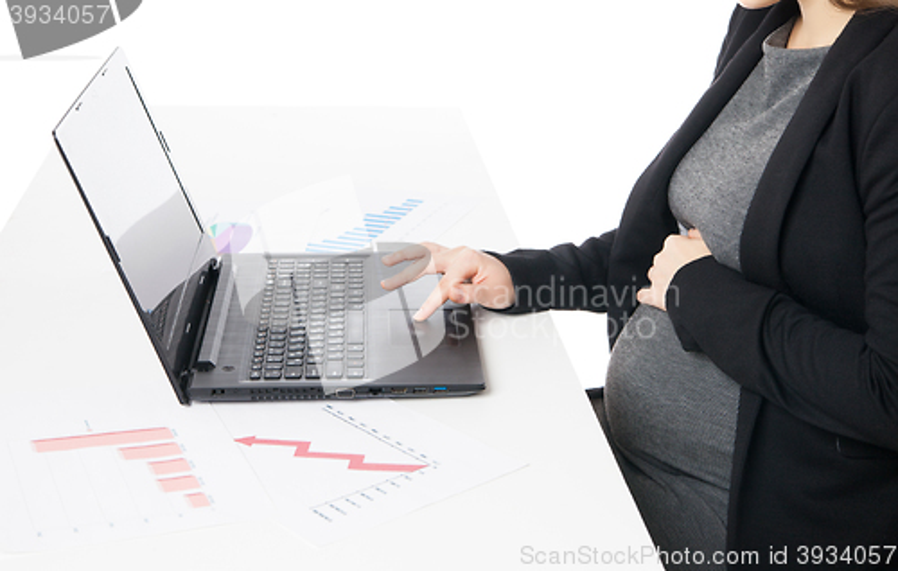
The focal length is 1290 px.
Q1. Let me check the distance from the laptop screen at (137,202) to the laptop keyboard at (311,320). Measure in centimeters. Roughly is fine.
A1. 18

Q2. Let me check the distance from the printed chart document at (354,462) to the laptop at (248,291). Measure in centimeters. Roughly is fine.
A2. 25

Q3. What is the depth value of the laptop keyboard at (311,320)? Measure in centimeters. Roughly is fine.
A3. 115

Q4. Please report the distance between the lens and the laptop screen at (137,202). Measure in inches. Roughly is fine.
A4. 44

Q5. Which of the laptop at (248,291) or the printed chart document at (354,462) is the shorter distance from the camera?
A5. printed chart document

